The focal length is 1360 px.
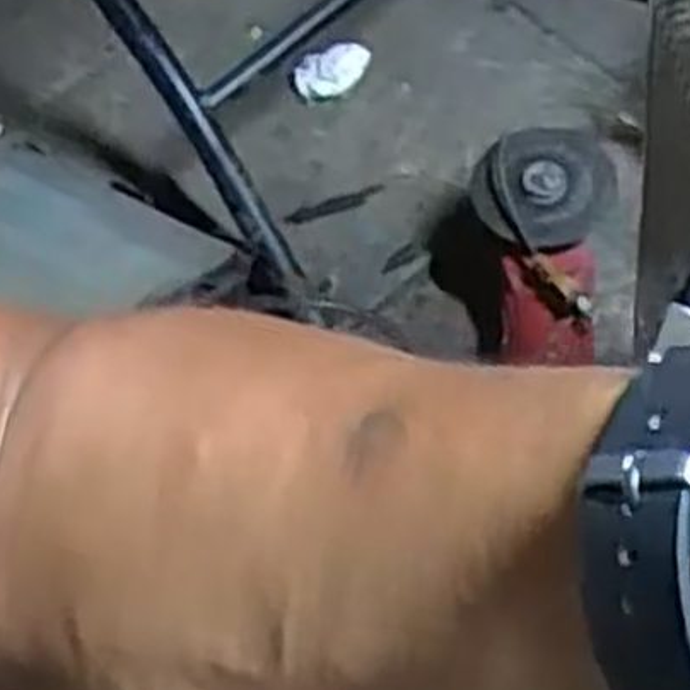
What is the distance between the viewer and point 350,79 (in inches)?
44.40

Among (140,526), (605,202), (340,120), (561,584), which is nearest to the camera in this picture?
(561,584)

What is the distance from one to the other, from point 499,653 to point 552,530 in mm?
27

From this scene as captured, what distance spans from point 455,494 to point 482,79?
0.88 metres

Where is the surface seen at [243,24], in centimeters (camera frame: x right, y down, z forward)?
(-8.7, -27.4, 116.5)

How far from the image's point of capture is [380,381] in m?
0.29

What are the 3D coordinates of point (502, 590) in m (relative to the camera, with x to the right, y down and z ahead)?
(0.027, 0.041, 0.238)

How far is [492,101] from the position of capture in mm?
1079

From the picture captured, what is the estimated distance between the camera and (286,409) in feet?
0.96

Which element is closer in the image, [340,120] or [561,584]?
[561,584]

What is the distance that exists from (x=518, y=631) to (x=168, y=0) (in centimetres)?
102.4

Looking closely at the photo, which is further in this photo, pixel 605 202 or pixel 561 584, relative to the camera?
pixel 605 202

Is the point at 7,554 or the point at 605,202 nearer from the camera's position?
the point at 7,554

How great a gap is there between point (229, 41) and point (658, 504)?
3.337 ft

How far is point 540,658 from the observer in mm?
238

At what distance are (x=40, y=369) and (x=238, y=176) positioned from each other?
0.69 metres

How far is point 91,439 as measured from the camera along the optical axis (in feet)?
1.03

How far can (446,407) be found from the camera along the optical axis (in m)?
0.27

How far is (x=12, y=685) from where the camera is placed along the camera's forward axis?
1.142 feet

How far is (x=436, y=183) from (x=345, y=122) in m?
0.13

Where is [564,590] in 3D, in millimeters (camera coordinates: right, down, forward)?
(37, 40, 230)

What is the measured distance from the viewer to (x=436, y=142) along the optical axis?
1.08 meters

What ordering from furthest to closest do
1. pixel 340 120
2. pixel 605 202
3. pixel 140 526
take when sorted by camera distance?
pixel 340 120
pixel 605 202
pixel 140 526
